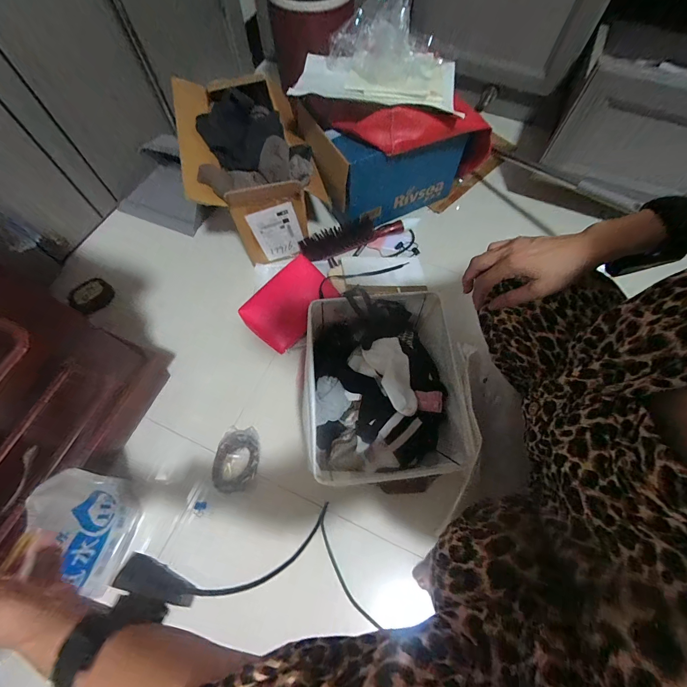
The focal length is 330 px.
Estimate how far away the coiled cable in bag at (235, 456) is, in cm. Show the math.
Endpoints: (248, 427), (228, 493)
Actual span ≈ 13.0 cm
Span in pixels = √((248 − 228)² + (493 − 427)²) = 69 px
Depth = focal length × actual span / span in pixels = 330 × 13.0 / 69 = 62.2 cm
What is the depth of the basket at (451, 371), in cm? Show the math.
Endpoints: (387, 294), (387, 483)
Actual span ≈ 34.3 cm
Span in pixels = 483 − 294 = 189 px
Depth = focal length × actual span / span in pixels = 330 × 34.3 / 189 = 59.9 cm
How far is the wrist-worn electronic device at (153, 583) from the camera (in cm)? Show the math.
Endpoints: (119, 570), (193, 598)
Actual span ≈ 7.4 cm
Span in pixels = √((193 − 119)² + (598 − 570)²) = 79 px
Depth = focal length × actual span / span in pixels = 330 × 7.4 / 79 = 30.9 cm
